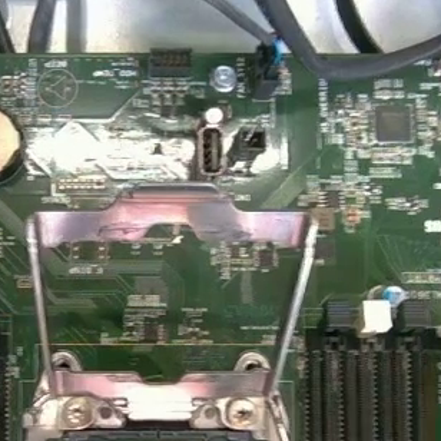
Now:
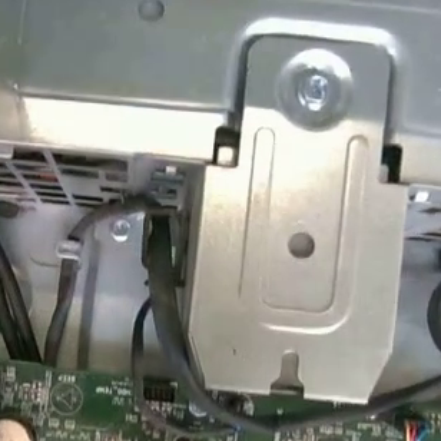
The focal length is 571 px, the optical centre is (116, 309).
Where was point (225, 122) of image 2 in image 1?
out of view
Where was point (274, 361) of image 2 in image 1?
out of view
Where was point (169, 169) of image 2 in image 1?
out of view
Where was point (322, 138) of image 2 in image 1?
out of view
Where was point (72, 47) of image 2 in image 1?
out of view
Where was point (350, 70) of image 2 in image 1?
out of view
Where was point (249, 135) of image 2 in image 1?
out of view
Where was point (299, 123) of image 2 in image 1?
out of view
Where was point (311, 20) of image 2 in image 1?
out of view
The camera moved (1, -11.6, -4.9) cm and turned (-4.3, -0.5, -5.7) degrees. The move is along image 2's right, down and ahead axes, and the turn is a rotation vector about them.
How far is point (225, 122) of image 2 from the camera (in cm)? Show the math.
Same point in image 1: out of view, so can't triangulate
Estimated depth ≈ 13.5 cm
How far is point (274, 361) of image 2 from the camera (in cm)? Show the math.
Same point in image 1: out of view, so can't triangulate
Estimated depth ≈ 13.3 cm
